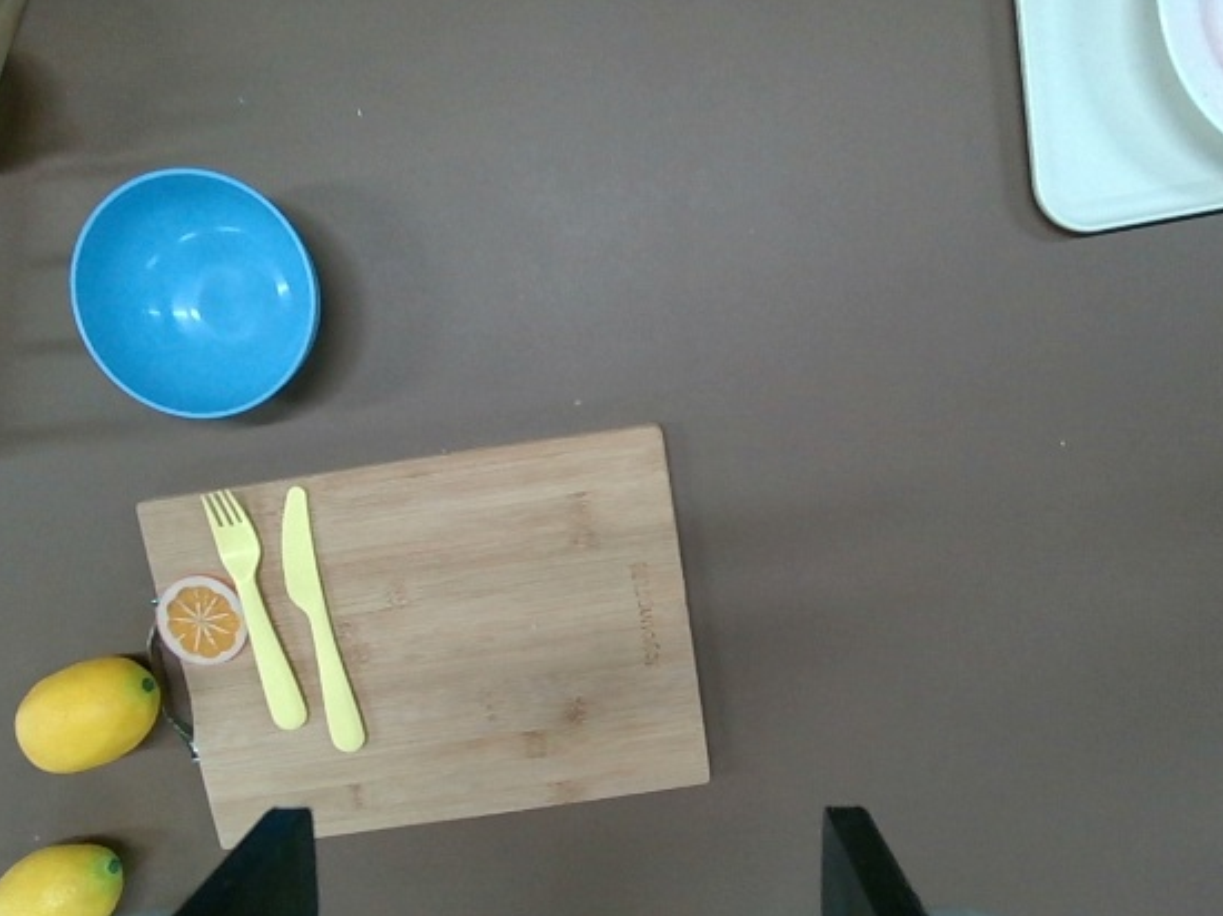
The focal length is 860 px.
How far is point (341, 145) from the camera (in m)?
0.51
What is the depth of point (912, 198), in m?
0.52
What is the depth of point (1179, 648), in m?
0.56
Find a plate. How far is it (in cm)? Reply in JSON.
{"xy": [1219, 58], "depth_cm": 50.7}
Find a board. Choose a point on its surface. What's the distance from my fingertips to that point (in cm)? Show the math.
Where the fingertips would meet: at (571, 826), depth: about 16.4 cm
Board: at (485, 625), depth: about 54.6 cm
Ahead = object depth - fingertip depth = 54.6 - 16.4 = 38.2 cm
Right of the fingertips: about -7.8 cm
Down from the fingertips: about 1.7 cm
Total distance = sqrt(ahead^2 + right^2 + down^2) = sqrt(38.2^2 + (-7.8)^2 + 1.7^2) = 39.0 cm
